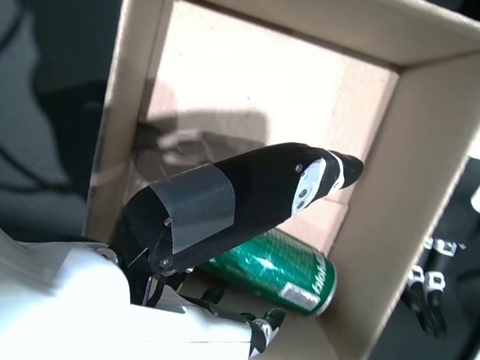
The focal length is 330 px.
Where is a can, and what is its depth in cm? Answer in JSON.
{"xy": [281, 265], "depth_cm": 23.9}
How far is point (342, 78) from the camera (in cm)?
25.2
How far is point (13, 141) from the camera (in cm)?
26.8
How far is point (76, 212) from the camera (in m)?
0.289
